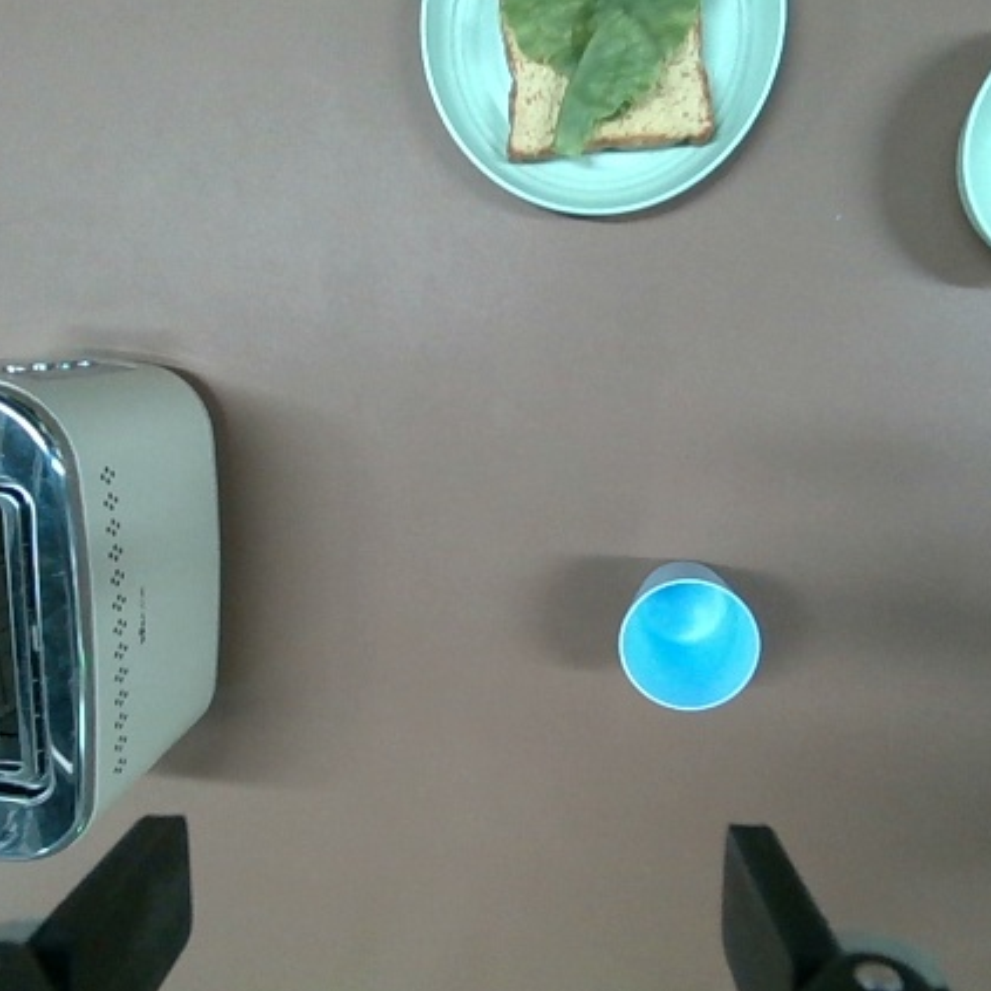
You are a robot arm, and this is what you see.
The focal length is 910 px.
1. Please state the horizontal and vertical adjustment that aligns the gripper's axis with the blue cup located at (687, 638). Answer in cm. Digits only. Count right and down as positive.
+11.7, +4.1
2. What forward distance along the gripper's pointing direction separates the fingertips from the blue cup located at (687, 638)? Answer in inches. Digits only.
15.8
